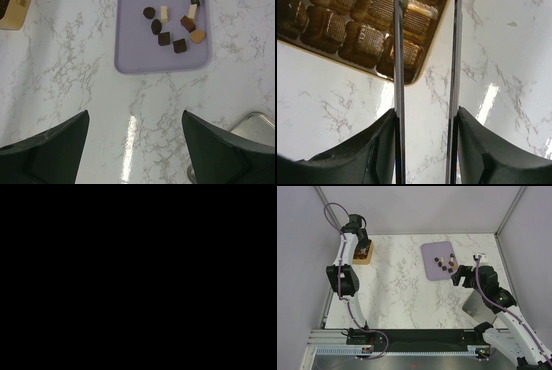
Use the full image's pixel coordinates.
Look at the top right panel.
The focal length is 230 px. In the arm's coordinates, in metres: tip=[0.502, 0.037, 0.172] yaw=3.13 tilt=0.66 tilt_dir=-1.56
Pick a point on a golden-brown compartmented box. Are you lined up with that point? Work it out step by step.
Golden-brown compartmented box: pixel (326, 0)
Where the gripper would land if lowered straight down: (429, 71)
Gap right in the picture ≈ -0.116 m
Gap up in the picture ≈ 0.087 m
Picture right, in the arm's axes = (cos(yaw), sin(yaw)) = (cos(3.13), sin(3.13)) = (-1.000, 0.012)
Picture up, in the arm's axes = (-sin(yaw), cos(yaw)) = (-0.012, -1.000)
Move = gap right * picture right + gap up * picture up = -0.116 * (-1.000, 0.012) + 0.087 * (-0.012, -1.000) = (0.115, -0.088) m
Goal = tip + move = (0.502, 0.037) + (0.115, -0.088) = (0.617, -0.051) m
Distance to move = sqrt(0.115^2 + (-0.088)^2) = 0.145 m
Lined up (within 0.02 m)? 0.145 >= 0.02, so no
